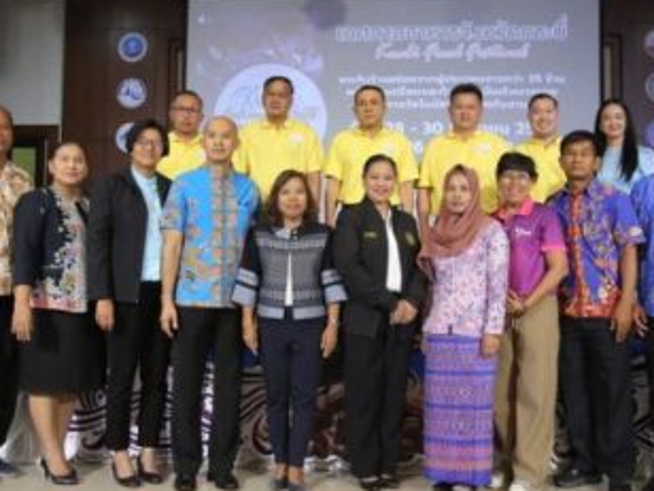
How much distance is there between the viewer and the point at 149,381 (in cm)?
335

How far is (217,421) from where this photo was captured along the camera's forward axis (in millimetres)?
3222

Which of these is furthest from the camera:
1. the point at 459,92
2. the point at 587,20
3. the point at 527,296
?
the point at 587,20

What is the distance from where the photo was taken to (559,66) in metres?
7.17

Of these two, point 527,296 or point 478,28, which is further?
point 478,28

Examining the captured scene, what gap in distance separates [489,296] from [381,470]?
2.87ft

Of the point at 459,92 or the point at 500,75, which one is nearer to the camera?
the point at 459,92

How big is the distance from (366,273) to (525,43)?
486 centimetres

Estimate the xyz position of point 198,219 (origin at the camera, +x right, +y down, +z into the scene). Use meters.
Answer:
(-0.54, -0.11, 3.22)

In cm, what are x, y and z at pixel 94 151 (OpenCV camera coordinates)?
(-236, -95, 773)

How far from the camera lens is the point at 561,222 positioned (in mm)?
3315

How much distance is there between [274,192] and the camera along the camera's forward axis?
3.25 metres

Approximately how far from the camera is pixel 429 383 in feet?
10.4

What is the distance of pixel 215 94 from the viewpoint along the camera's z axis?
7.50 metres

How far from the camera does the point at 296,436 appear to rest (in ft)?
10.4

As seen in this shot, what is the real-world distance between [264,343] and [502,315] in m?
0.99

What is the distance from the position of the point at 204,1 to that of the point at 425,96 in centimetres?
240

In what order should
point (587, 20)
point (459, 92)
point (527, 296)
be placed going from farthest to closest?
point (587, 20)
point (459, 92)
point (527, 296)

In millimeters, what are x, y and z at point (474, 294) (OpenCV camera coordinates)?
(611, 202, 3116)

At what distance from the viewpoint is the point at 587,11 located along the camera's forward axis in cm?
719

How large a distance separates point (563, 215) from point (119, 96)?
5.55 metres

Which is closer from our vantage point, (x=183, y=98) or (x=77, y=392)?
(x=77, y=392)

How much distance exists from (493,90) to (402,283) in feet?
15.0
